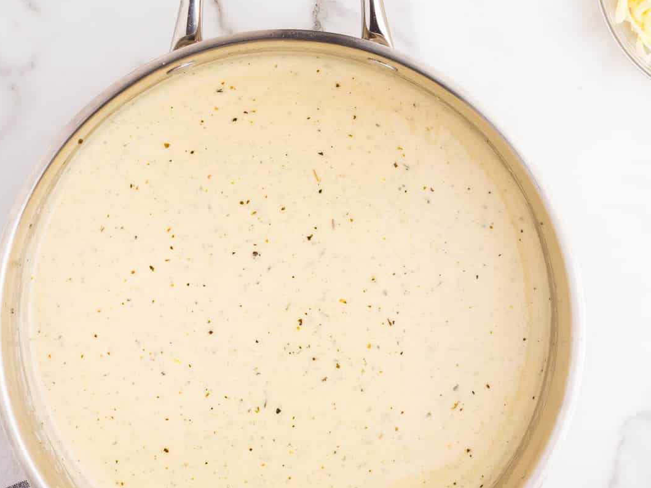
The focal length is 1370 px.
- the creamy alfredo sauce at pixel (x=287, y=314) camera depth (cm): 70.6
